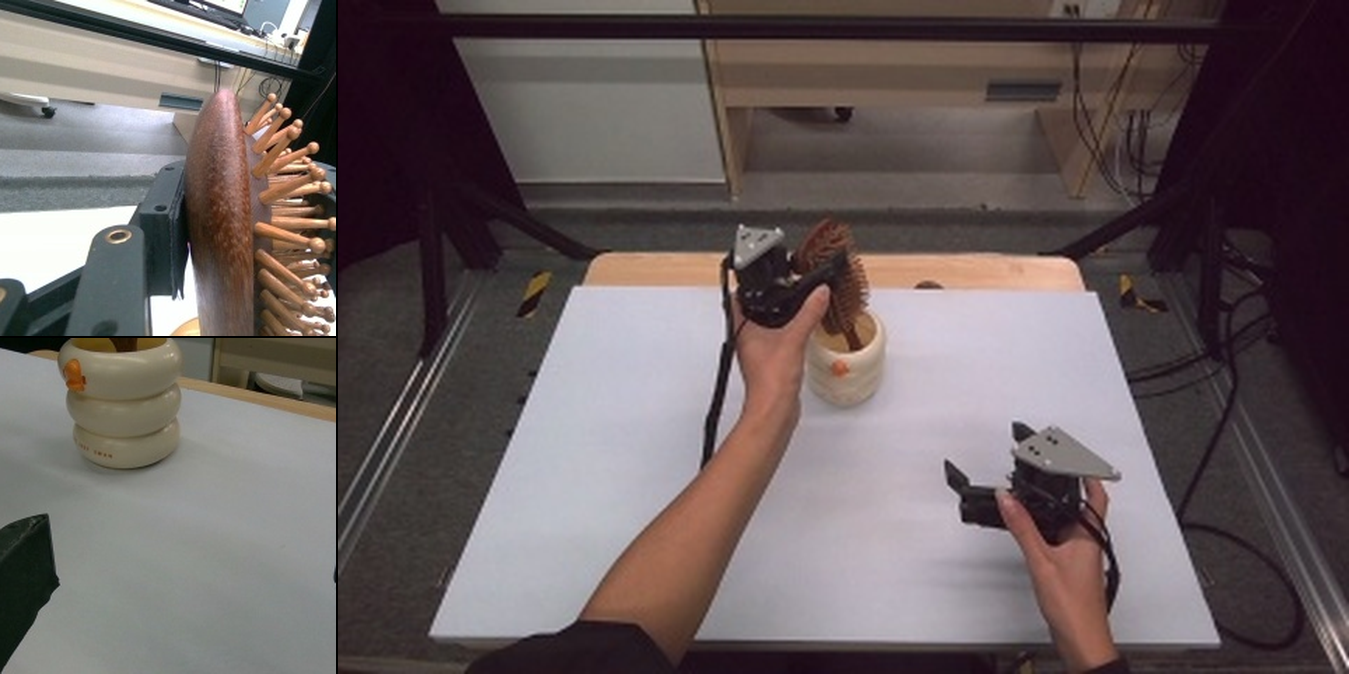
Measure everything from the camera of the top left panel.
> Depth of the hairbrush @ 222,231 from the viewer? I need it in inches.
2.8
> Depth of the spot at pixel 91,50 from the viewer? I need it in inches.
47.2
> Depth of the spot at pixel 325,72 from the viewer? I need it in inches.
45.1
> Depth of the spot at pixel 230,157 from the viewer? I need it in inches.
3.0
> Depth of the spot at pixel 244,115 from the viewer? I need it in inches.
61.7
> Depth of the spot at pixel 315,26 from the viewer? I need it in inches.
42.1
